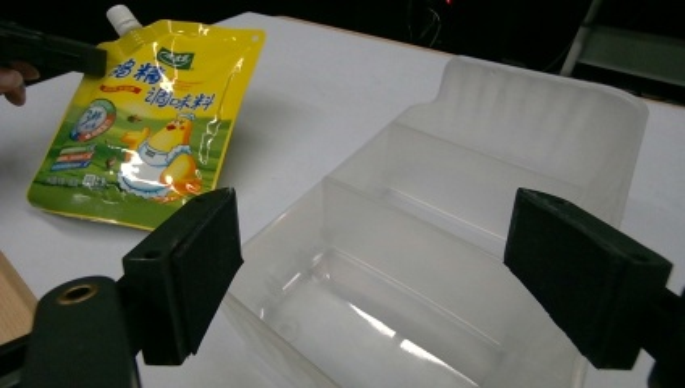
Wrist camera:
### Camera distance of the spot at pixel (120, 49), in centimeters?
30.6

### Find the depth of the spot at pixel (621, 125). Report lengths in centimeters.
21.1

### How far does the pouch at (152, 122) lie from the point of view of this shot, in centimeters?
28.6

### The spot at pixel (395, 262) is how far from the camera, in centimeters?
21.1

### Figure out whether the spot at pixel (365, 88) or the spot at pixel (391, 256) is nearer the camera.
spot at pixel (391, 256)

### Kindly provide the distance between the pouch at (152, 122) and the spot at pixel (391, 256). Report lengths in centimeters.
22.2

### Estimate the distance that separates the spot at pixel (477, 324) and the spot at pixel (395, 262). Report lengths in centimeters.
5.6

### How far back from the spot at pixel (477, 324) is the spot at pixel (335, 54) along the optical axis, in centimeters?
30.2

